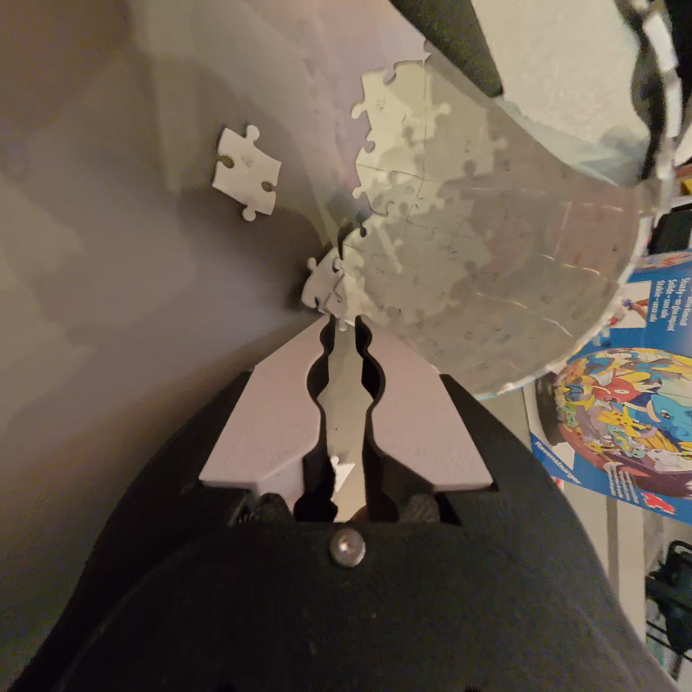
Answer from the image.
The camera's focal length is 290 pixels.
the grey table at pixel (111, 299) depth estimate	0.111 meters
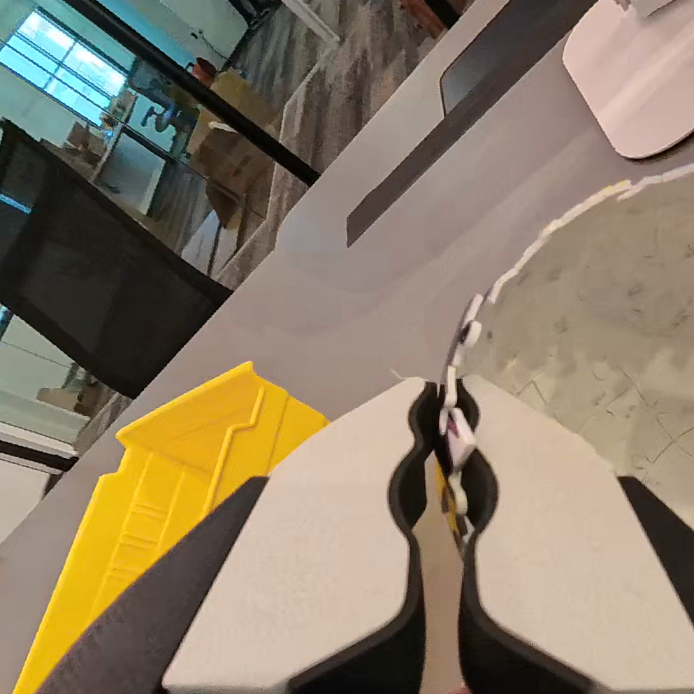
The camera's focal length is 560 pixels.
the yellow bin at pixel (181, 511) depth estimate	0.445 meters
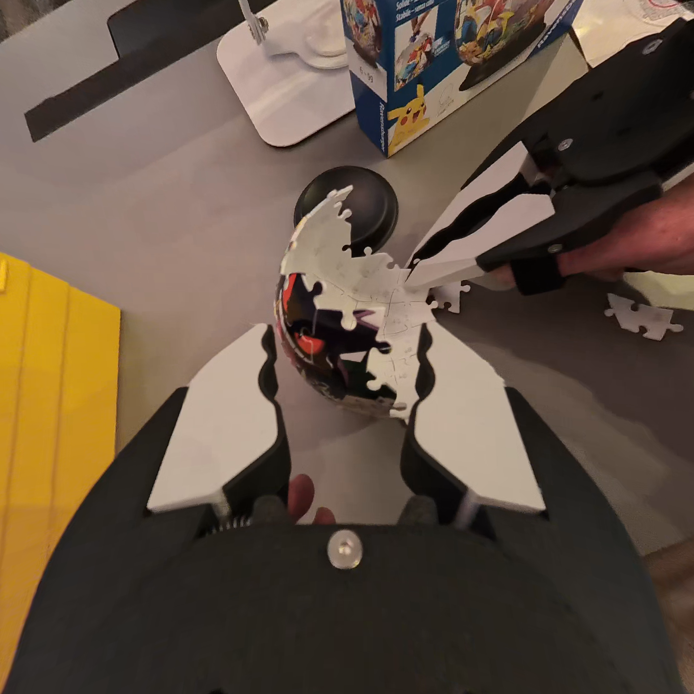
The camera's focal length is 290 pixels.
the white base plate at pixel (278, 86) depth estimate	0.288 meters
